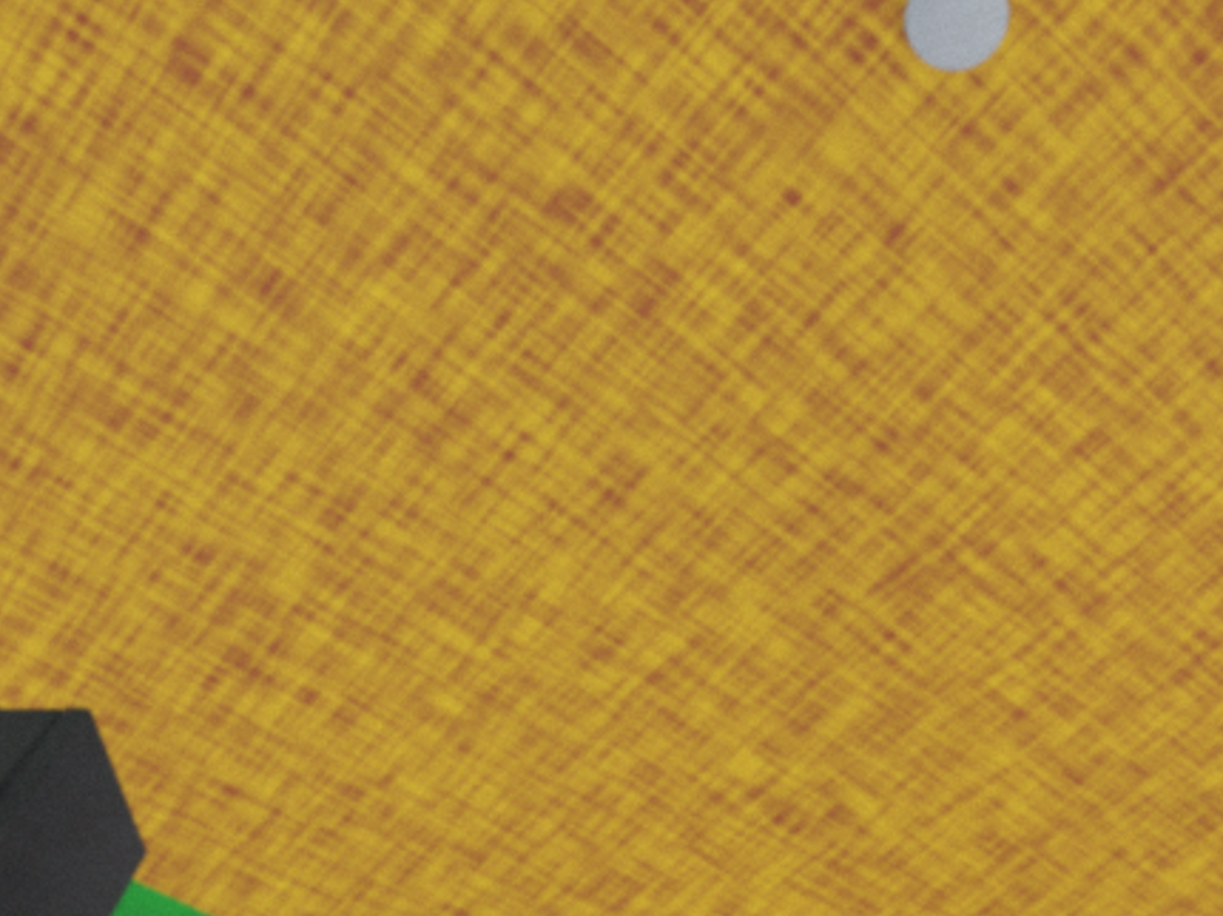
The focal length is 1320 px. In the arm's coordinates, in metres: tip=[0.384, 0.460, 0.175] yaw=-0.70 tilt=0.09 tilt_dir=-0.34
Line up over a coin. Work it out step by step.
Coin: at (957, 24)
Where the gripper would land: (757, 106)
Offset right in the picture ≈ 0.038 m
Offset up in the picture ≈ 0.015 m
Picture right, in the arm's axes = (cos(yaw), sin(yaw)) = (cos(-0.70), sin(-0.70)) = (0.765, -0.644)
Picture up, in the arm's axes = (-sin(yaw), cos(yaw)) = (0.644, 0.765)
Move = offset right × picture right + offset up × picture up = 0.038 × (0.765, -0.644) + 0.015 × (0.644, 0.765) = (0.039, -0.013) m
Target = tip + move = (0.384, 0.460) + (0.039, -0.013) = (0.423, 0.447) m
Distance to move = √(0.039² + (-0.013)²) = 0.041 m
Lined up to begin with (within 0.02 m)? 0.041 ≥ 0.02, so no
